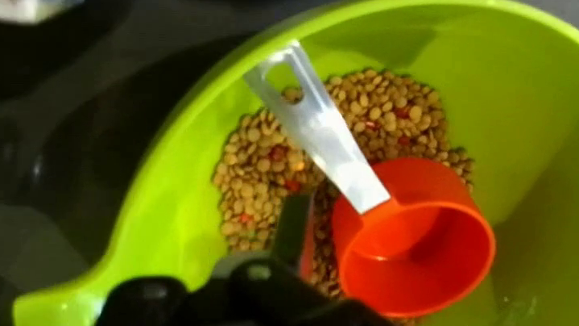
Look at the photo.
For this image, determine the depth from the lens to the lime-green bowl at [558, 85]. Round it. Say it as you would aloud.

Twenty centimetres

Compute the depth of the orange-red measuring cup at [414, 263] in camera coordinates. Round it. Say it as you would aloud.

Twenty-seven centimetres

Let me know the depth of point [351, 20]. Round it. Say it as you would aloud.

Seventeen centimetres

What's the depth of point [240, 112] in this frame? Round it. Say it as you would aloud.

Twenty-three centimetres

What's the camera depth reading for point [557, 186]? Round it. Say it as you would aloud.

Twenty-four centimetres

